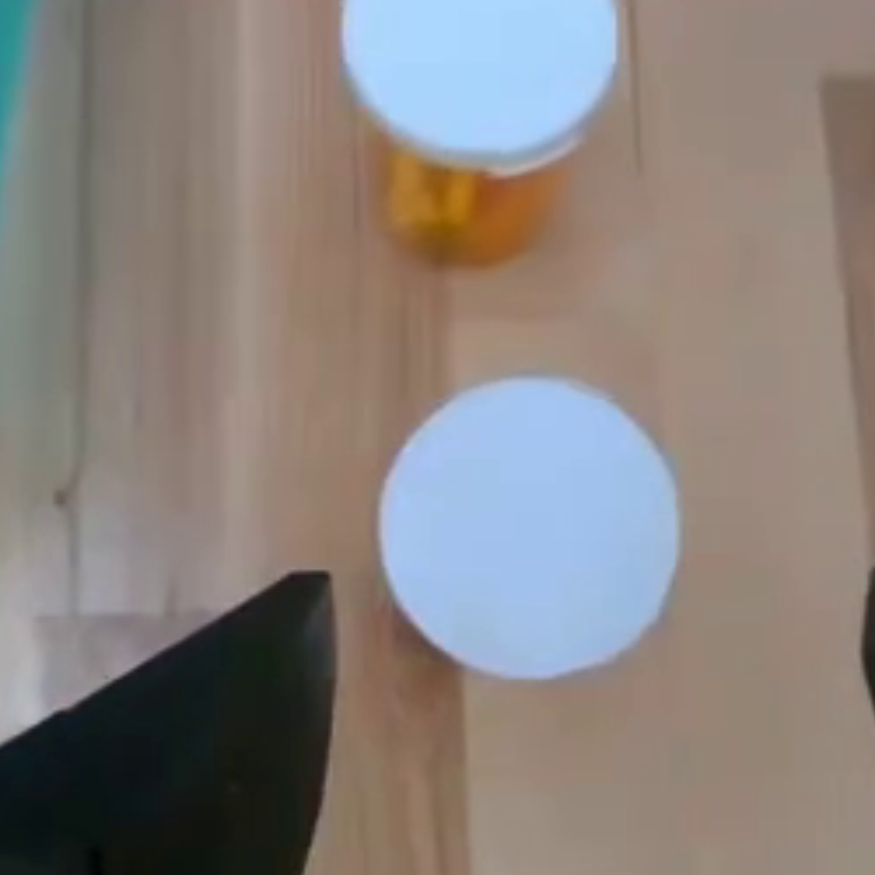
the white cap measured width: 1.8 in.
the white cap range from camera: 6.7 in.
